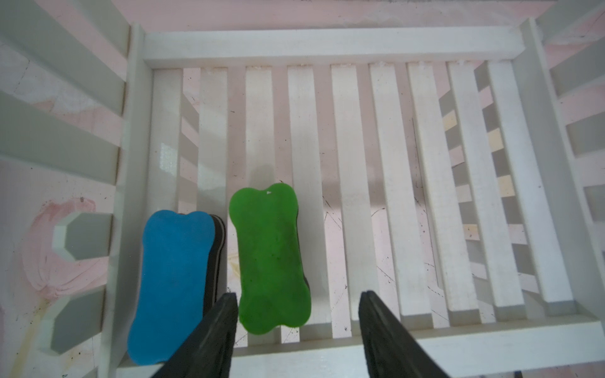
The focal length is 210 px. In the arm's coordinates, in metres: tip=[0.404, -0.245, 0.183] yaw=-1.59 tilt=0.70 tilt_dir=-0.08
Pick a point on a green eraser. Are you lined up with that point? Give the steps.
Green eraser: pixel (268, 259)
Going straight down, the gripper lands at: (297, 295)
Error right in the picture ~ -0.015 m
Error up in the picture ~ 0.017 m
Picture right, in the arm's axes = (cos(yaw), sin(yaw)) = (cos(-1.59), sin(-1.59)) = (-0.019, -1.000)
Picture up, in the arm's axes = (-sin(yaw), cos(yaw)) = (1.000, -0.019)
Move = error right * picture right + error up * picture up = -0.015 * (-0.019, -1.000) + 0.017 * (1.000, -0.019) = (0.017, 0.015) m
Goal = tip + move = (0.404, -0.245) + (0.017, 0.015) = (0.421, -0.230) m
Distance to move = sqrt(0.017**2 + 0.015**2) = 0.023 m
Lined up (within 0.02 m)? 0.023 >= 0.02, so no
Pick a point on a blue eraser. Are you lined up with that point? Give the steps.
Blue eraser: pixel (173, 284)
Going straight down, the gripper lands at: (297, 295)
Error right in the picture ~ -0.064 m
Error up in the picture ~ 0.005 m
Picture right, in the arm's axes = (cos(yaw), sin(yaw)) = (cos(-1.59), sin(-1.59)) = (-0.019, -1.000)
Picture up, in the arm's axes = (-sin(yaw), cos(yaw)) = (1.000, -0.019)
Move = error right * picture right + error up * picture up = -0.064 * (-0.019, -1.000) + 0.005 * (1.000, -0.019) = (0.006, 0.064) m
Goal = tip + move = (0.404, -0.245) + (0.006, 0.064) = (0.410, -0.181) m
Distance to move = sqrt(0.006**2 + 0.064**2) = 0.064 m
Lined up (within 0.02 m)? 0.064 >= 0.02, so no
